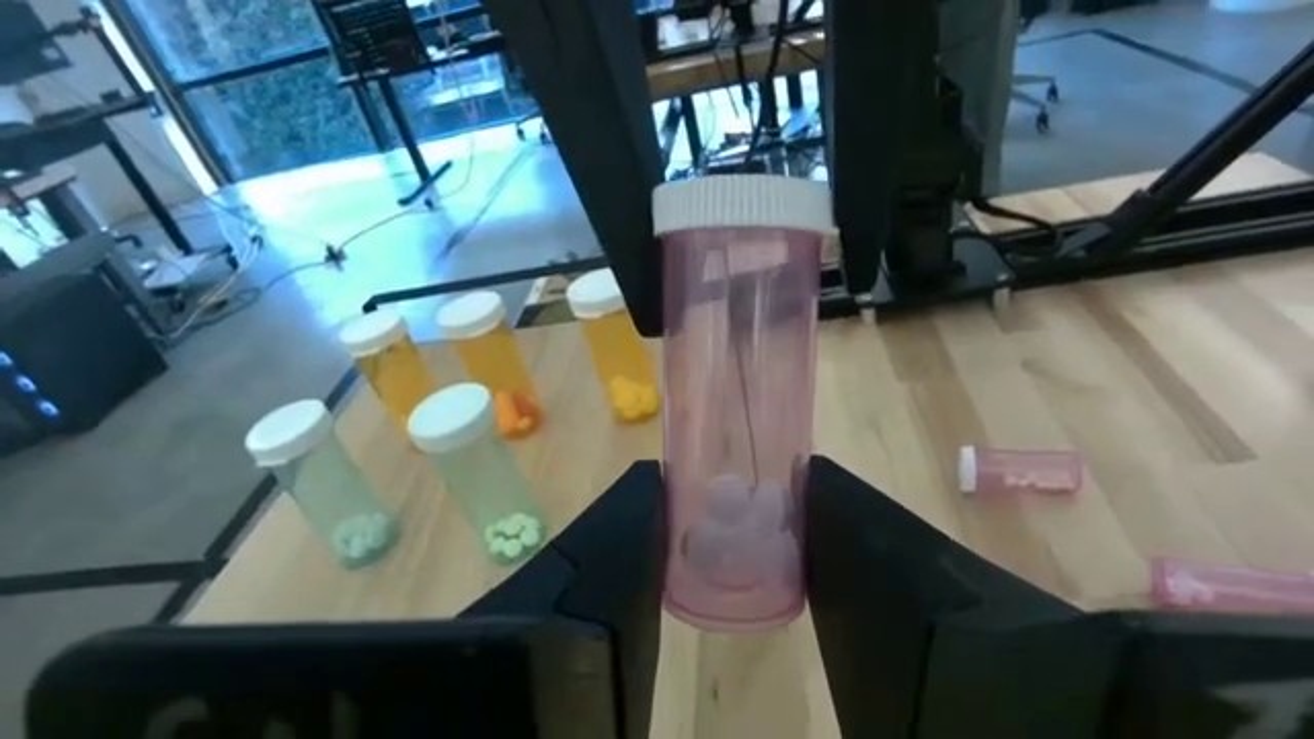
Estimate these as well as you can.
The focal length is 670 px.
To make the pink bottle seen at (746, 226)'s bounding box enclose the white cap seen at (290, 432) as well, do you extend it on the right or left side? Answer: left
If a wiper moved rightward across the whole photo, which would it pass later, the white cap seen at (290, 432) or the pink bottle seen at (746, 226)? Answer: the pink bottle
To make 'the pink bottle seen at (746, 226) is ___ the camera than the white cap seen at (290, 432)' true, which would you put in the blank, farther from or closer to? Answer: closer to
